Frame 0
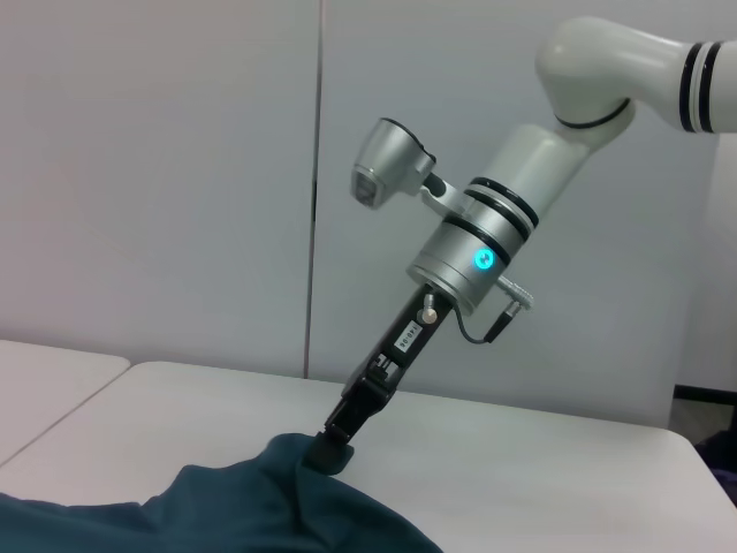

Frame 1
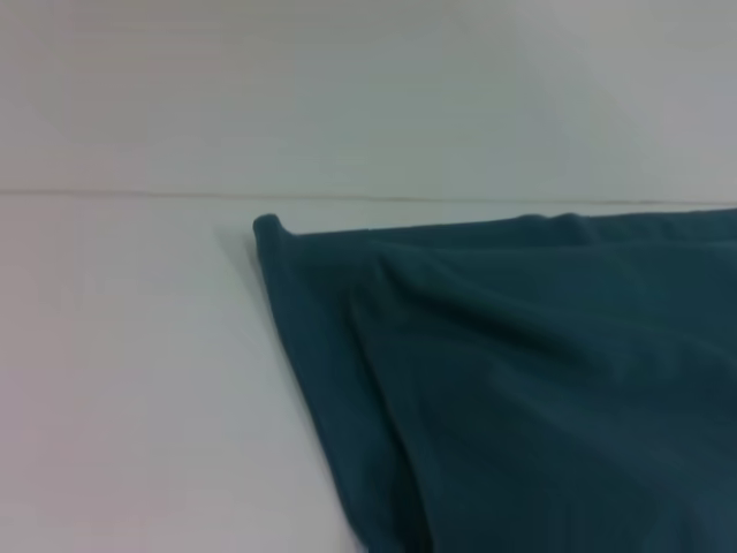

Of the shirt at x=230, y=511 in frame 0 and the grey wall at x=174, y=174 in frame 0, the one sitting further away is the grey wall.
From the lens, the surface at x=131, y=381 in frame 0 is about 743 mm away.
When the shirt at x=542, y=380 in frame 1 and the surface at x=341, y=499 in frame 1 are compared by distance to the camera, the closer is the surface at x=341, y=499 in frame 1.
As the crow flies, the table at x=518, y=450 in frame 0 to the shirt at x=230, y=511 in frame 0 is 279 mm.
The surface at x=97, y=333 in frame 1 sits 268 mm from the camera.
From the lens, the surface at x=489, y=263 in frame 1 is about 354 mm away.
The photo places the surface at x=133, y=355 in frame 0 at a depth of 819 mm.
